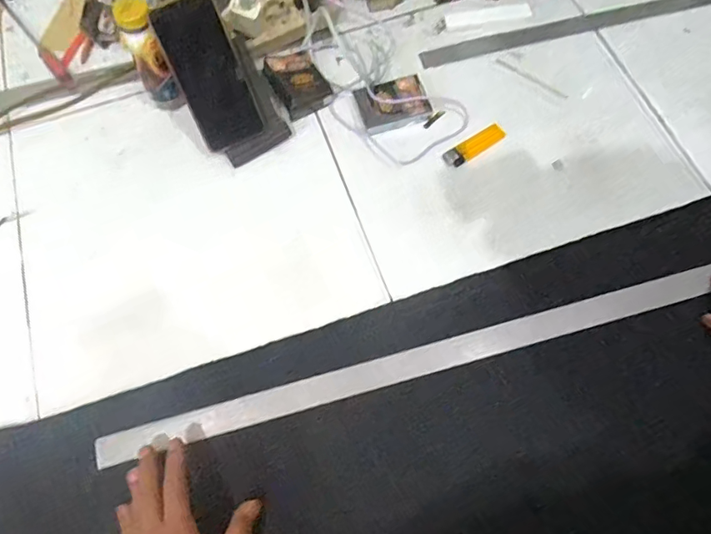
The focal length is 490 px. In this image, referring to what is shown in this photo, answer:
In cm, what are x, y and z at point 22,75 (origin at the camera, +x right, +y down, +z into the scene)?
(-46.9, -27.0, 66.5)

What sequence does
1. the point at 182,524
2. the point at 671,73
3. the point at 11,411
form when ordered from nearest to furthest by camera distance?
1. the point at 182,524
2. the point at 11,411
3. the point at 671,73

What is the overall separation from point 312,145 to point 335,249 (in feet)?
0.466

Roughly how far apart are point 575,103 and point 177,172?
1.639 ft

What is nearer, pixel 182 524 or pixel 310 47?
pixel 182 524

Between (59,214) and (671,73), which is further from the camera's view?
(671,73)

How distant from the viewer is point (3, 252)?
561mm

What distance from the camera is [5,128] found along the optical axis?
0.622 meters

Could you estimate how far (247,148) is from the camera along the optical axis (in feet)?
1.987

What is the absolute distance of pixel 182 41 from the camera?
0.536 metres

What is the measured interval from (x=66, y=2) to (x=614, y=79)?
2.547 feet

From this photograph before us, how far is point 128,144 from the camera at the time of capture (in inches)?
24.74

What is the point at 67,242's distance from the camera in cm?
58.0

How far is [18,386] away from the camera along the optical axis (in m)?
0.507

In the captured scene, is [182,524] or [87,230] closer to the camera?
[182,524]

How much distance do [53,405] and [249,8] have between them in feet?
1.656

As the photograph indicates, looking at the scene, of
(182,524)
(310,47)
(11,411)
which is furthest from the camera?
(310,47)

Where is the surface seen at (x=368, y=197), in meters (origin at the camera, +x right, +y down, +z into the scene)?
(0.015, -0.084, 0.599)

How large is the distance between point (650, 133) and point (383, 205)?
0.327 m

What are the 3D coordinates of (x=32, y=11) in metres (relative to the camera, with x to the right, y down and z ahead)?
(-0.480, -0.380, 0.704)

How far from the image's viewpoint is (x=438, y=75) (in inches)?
26.44

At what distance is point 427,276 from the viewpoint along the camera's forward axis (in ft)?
1.880

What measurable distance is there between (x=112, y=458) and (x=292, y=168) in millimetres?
383
